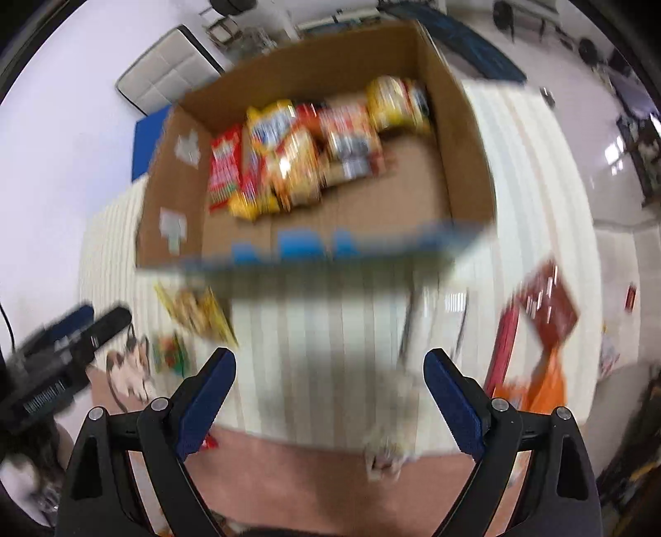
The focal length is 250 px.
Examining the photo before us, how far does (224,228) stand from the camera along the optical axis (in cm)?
33.0

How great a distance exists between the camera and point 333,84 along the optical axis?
0.889 ft

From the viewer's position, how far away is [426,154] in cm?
24.9

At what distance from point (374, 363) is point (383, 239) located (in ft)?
0.45

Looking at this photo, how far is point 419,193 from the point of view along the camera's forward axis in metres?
0.25

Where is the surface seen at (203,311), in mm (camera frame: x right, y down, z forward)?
(-157, 40, 297)

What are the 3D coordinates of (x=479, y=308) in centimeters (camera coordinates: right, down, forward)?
(16.6, 3.0, 23.9)

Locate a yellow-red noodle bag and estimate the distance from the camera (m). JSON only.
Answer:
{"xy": [281, 161], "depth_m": 0.265}

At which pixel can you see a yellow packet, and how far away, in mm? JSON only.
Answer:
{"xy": [193, 310], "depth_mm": 301}

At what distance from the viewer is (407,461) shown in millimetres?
242

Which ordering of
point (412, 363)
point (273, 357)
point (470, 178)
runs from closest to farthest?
point (470, 178), point (412, 363), point (273, 357)

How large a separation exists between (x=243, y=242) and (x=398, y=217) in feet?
0.64

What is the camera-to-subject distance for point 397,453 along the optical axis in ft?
0.82

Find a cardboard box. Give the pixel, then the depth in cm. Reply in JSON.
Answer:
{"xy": [165, 206], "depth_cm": 28.2}

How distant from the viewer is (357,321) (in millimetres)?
280

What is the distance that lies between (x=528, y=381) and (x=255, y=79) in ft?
1.66

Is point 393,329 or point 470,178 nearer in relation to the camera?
point 470,178

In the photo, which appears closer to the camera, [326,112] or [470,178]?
[470,178]

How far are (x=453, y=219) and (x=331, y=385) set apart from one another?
228mm

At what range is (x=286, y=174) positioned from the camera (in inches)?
10.44
